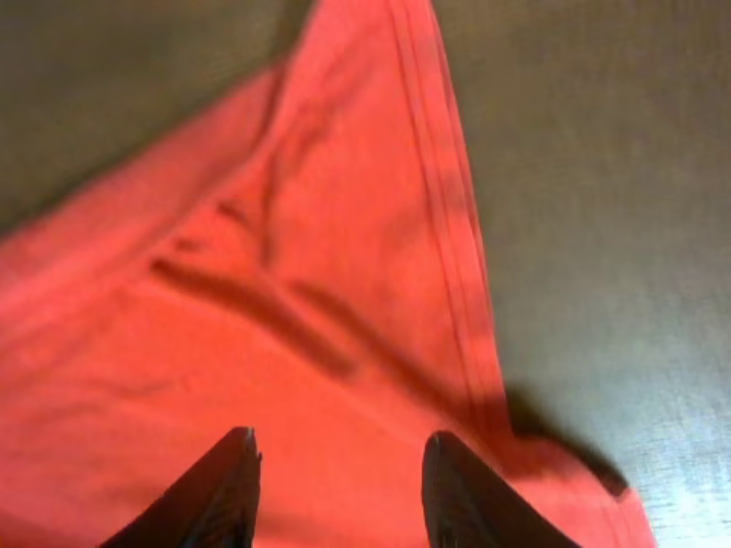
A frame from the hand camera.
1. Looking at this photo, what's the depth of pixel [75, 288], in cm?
Depth: 22.8 centimeters.
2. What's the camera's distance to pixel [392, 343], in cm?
Approximately 21.3 centimeters.
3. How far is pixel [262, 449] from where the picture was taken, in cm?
I'd say 23.0 centimeters.
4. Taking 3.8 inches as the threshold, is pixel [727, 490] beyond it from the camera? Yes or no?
Yes.
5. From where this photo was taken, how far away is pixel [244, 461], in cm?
The depth is 8.0 centimeters.
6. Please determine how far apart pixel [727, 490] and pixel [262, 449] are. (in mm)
Looks like 198 millimeters.
